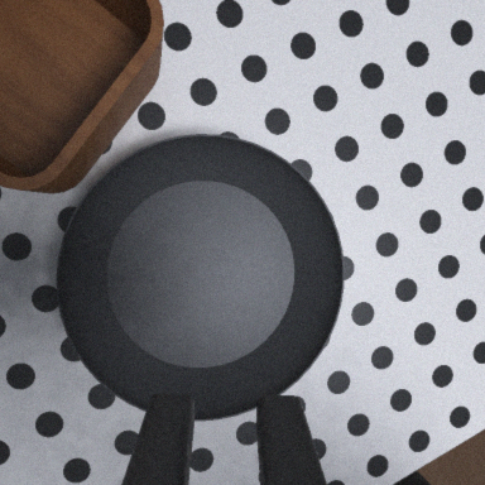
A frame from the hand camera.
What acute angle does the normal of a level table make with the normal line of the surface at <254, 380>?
Roughly 36 deg.
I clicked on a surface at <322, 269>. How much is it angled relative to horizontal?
Roughly 38 deg.
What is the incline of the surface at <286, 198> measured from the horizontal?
Roughly 34 deg.
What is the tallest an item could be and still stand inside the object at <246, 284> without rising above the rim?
Roughly 2.0 cm.
